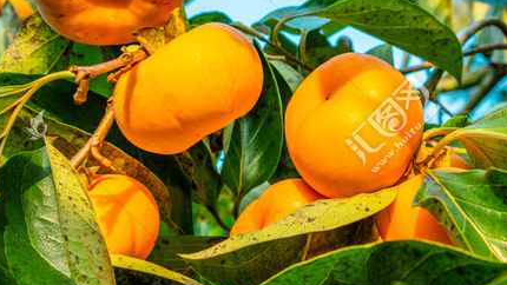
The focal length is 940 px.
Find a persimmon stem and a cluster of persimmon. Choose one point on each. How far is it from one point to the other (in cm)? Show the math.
Persimmon stem: pixel (103, 70), depth ≈ 38.6 cm
Cluster of persimmon: pixel (201, 100), depth ≈ 37.5 cm
Offset in the image plane ≈ 4.4 cm
Depth offset = 38.6 - 37.5 = 1.1 cm
Distance = √(offset in the image plane² + depth offset²) = √(4.4² + 1.1²) = 4.5 cm
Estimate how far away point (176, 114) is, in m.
0.375
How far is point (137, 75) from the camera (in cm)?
38.3
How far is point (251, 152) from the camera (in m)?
0.446
